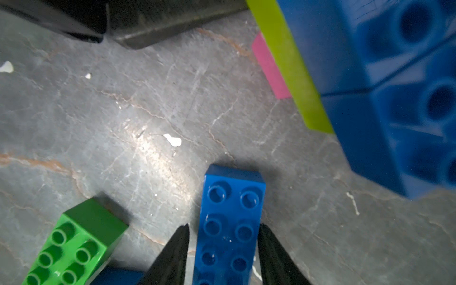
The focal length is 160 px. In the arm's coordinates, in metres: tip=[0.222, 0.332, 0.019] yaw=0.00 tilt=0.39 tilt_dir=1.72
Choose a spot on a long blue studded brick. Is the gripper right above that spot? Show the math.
Long blue studded brick: pixel (233, 197)
Where the gripper would land: (224, 233)
Offset right in the picture ~ 0.005 m
Offset up in the picture ~ 0.026 m
Picture right, in the arm's axes = (cos(yaw), sin(yaw)) = (cos(0.00), sin(0.00)) = (1.000, 0.000)
Picture up, in the arm's axes = (-sin(yaw), cos(yaw)) = (0.000, 1.000)
Move = offset right * picture right + offset up * picture up = 0.005 * (1.000, 0.000) + 0.026 * (0.000, 1.000) = (0.005, 0.026) m
Goal = tip + move = (0.222, 0.332) + (0.005, 0.026) = (0.227, 0.358) m
Length of the move = sqrt(0.005**2 + 0.026**2) = 0.026 m
Lined up (within 0.02 m)? 0.026 >= 0.02, so no
